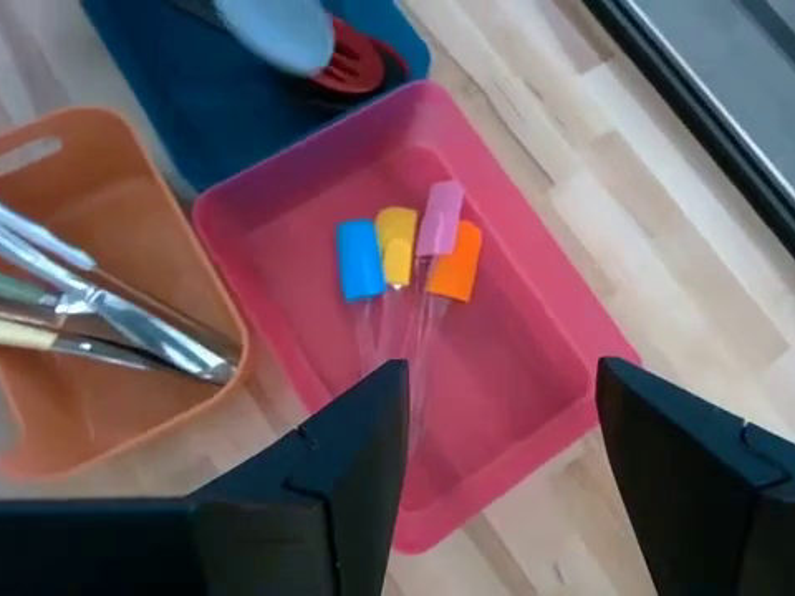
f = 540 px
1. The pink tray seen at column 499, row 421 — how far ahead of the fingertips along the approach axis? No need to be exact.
Approx. 230 millimetres
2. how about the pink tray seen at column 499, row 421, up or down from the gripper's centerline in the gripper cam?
Down
